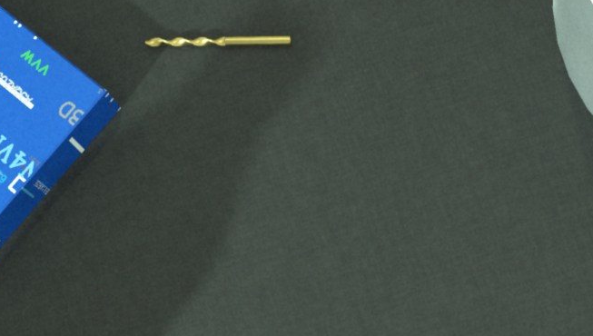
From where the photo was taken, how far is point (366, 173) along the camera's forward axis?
50.3cm

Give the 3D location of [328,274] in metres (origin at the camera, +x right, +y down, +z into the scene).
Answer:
(0.012, 0.040, 0.495)

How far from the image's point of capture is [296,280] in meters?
0.496

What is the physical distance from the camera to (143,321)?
50.0cm

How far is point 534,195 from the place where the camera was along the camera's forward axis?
0.491 m

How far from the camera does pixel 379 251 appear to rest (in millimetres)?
494

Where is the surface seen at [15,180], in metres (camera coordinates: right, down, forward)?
(-0.107, 0.005, 0.501)

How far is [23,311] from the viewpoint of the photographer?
508 mm

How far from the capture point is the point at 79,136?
0.512 m

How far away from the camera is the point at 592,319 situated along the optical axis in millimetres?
476

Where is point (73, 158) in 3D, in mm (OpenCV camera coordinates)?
(-88, -4, 519)

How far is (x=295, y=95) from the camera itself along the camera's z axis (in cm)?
51.7
